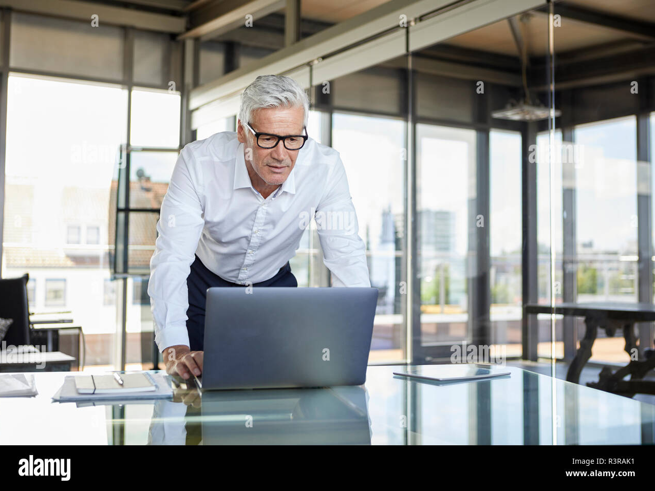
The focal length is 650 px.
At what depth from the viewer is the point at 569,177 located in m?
3.25

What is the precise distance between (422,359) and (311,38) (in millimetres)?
2316

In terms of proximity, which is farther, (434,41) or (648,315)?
(434,41)

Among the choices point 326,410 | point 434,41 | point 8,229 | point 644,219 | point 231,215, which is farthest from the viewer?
point 8,229

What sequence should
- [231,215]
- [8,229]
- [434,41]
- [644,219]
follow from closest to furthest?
1. [231,215]
2. [644,219]
3. [434,41]
4. [8,229]

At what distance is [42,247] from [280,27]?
275 centimetres

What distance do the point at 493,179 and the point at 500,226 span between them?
28 centimetres

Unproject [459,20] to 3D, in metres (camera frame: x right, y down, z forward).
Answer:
(0.71, -1.20, 3.50)

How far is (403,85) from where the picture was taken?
3.91 meters

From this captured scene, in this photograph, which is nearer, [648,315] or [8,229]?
[648,315]

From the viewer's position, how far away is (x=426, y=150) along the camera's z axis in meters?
3.90

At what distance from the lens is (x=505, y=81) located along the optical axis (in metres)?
3.56

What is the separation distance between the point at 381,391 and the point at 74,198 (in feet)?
16.3

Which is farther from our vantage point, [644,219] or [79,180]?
[79,180]

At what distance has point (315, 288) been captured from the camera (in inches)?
53.0

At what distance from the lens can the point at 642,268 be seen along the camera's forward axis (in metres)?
3.03

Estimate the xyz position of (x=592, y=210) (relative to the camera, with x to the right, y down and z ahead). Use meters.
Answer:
(1.31, -0.17, 3.22)

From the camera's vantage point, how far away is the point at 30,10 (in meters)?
5.51

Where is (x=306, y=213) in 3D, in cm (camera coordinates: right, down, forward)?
(-7, -11, 229)

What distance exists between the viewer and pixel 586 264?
128 inches

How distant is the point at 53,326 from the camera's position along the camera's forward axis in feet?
15.1

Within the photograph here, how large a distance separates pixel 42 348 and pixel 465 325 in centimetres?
278
